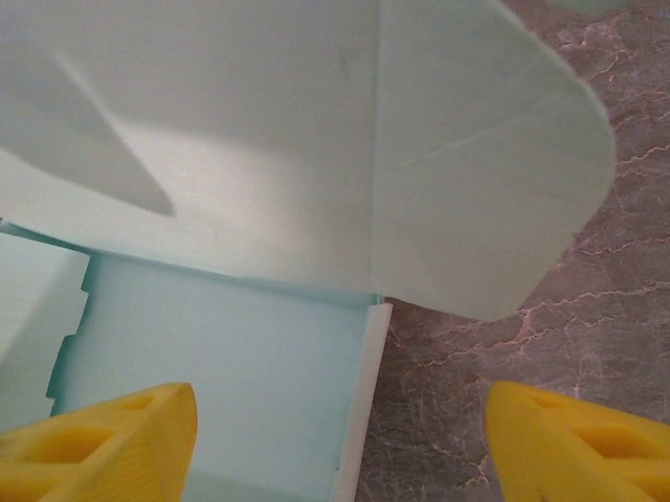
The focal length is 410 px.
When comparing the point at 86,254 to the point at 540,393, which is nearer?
the point at 540,393

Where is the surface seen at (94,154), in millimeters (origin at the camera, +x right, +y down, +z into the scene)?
(-60, -23, 100)

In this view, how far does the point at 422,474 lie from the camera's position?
153 millimetres

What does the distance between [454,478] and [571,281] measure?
0.288 feet

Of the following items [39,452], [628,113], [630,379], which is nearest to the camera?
[39,452]

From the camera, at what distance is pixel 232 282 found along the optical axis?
17.8 centimetres

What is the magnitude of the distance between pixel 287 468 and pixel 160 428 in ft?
0.325

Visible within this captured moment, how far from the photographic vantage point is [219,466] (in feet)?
0.536

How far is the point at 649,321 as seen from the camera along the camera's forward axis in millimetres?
154

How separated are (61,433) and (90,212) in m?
0.085

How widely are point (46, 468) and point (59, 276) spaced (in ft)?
0.450

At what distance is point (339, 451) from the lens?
0.159 meters

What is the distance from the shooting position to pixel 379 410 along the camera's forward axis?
16.0 centimetres

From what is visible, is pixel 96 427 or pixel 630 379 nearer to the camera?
pixel 96 427

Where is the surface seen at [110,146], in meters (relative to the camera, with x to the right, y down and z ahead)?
(-0.054, -0.024, 0.095)

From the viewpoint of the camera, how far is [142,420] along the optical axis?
7.2cm

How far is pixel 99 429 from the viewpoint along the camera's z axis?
7.1 centimetres

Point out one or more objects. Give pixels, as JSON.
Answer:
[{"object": "lid panel", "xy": [230, 126]}]
